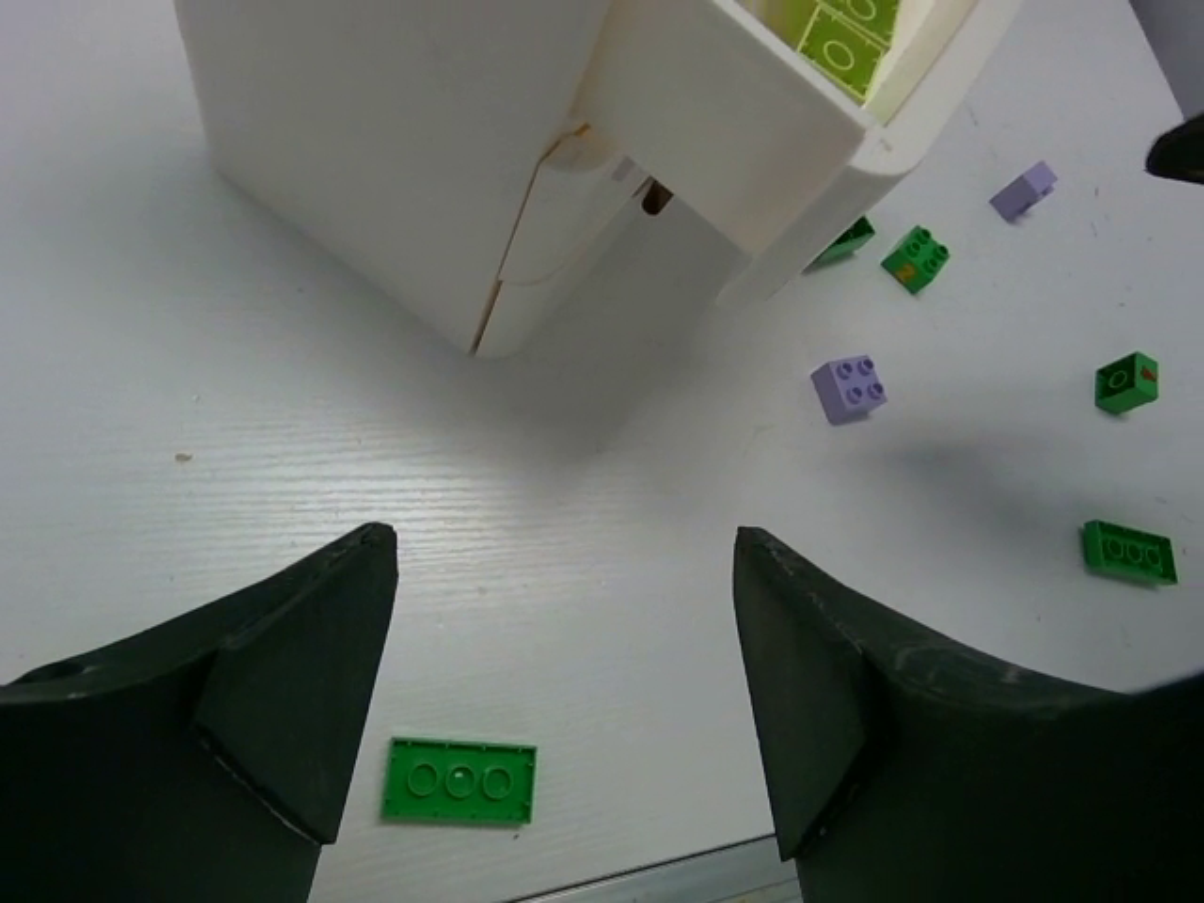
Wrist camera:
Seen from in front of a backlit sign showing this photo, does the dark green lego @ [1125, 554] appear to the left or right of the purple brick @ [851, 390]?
right
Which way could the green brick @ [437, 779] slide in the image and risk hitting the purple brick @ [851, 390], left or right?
right
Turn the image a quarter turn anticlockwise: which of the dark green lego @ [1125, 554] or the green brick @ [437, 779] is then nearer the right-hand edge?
the green brick
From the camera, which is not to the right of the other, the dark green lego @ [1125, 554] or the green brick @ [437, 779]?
the green brick
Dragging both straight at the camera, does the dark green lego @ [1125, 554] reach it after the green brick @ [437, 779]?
yes
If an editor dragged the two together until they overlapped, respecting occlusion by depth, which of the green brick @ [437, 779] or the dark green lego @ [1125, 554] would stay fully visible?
the green brick
